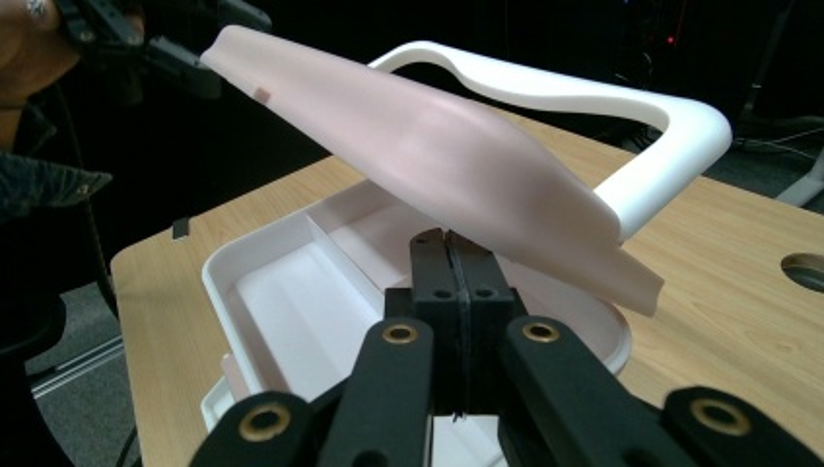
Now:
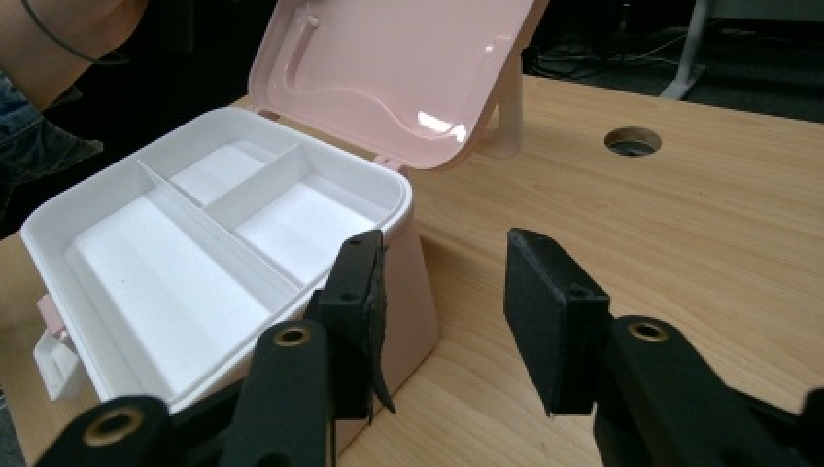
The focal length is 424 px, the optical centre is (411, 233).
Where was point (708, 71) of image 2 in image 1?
out of view
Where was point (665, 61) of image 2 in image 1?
[796, 151]
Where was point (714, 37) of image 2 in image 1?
out of view
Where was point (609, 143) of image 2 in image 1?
[784, 266]
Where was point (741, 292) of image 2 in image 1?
out of view
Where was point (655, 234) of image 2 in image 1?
out of view
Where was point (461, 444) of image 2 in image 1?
out of view
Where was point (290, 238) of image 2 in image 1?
hidden
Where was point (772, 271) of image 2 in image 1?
out of view
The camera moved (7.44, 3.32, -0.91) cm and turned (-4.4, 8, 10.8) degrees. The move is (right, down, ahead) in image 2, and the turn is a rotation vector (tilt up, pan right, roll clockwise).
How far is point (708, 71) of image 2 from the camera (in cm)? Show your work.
Match in image 1: out of view, so can't triangulate
Depth: about 160.2 cm
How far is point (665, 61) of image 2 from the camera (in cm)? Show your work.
Match in image 1: (796, 151)
Lens distortion: small
Corrected for the turn = (796, 151) rotated by (4.4, -8, -10.8) degrees = (685, 67)
Shift in x = 685 - 665 = 20 px
Pixels from centre = 685 - 411 = 274 px
Depth = (focal length * move right - pixels from centre * move ahead) / shift = (424 * 7.44 - 274 * (-0.91)) / 20 = (3154.56 - (-249.34)) / 20 = 3403.9 / 20 = 170.2 cm
